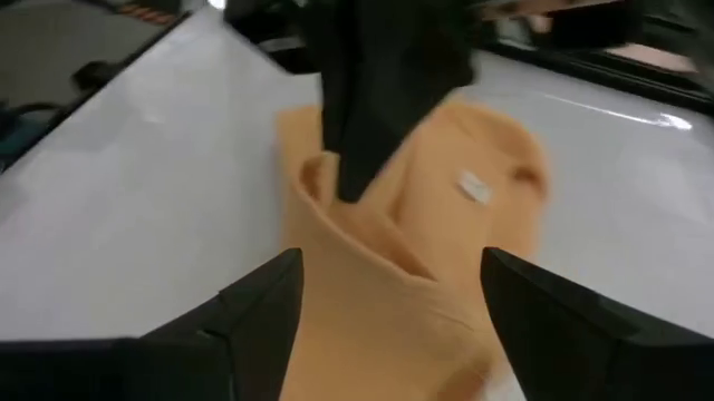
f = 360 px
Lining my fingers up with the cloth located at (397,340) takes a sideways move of 14 mm to the right.
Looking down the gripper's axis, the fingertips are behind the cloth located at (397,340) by 84 mm.
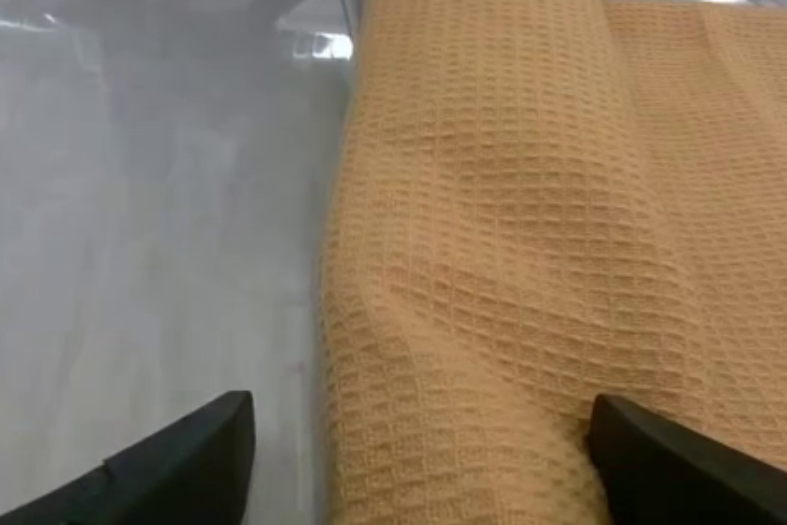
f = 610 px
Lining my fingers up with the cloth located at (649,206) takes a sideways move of 45 mm to the right.
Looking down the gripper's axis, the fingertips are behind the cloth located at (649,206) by 24 mm.
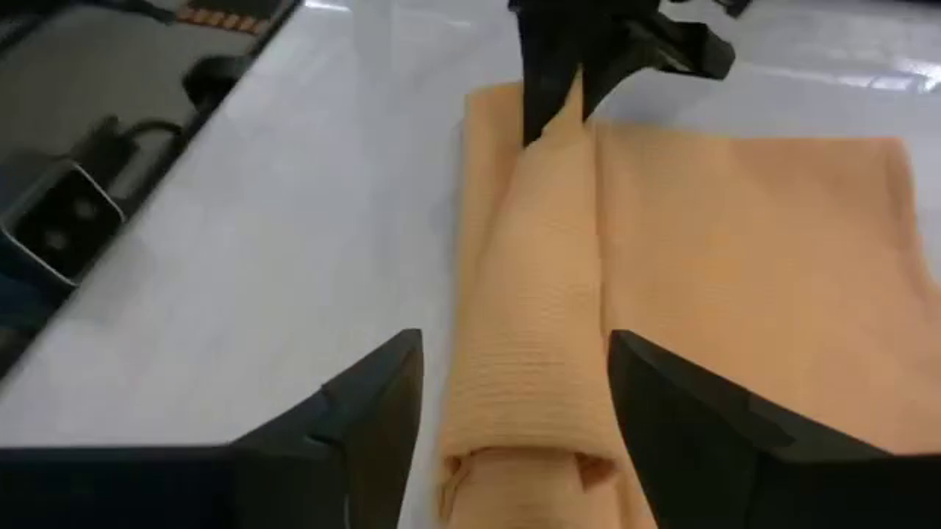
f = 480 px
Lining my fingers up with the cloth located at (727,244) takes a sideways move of 127 mm to the right.
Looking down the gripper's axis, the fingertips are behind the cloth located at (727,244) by 150 mm.
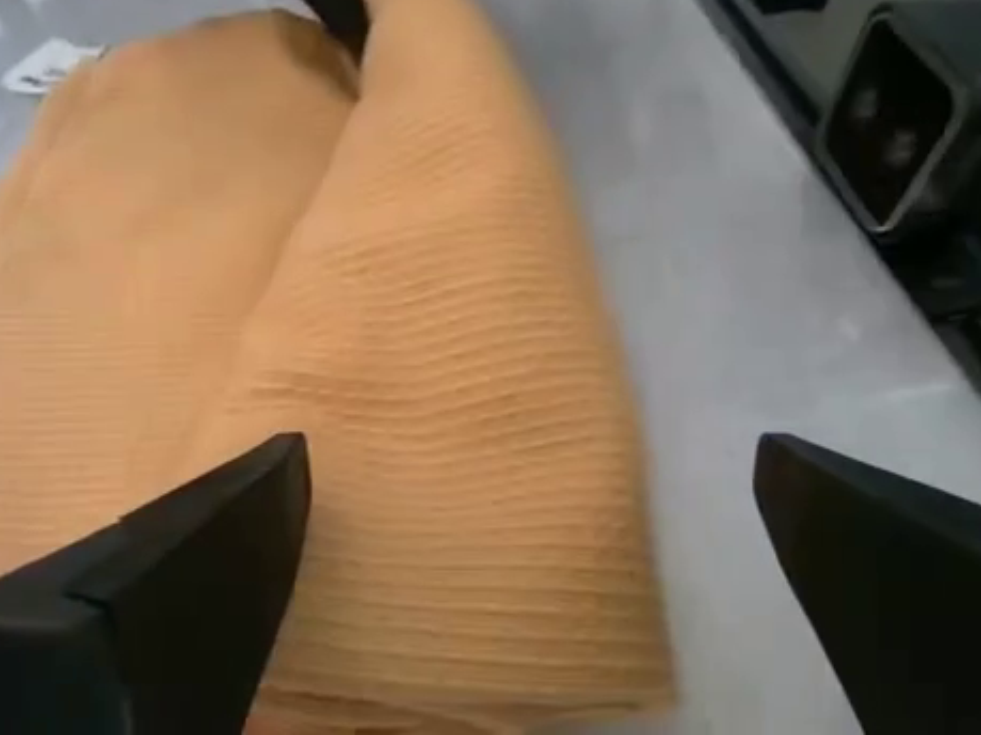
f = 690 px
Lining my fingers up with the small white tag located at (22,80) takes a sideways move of 219 mm to the left.
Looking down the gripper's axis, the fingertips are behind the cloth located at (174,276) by 106 mm.
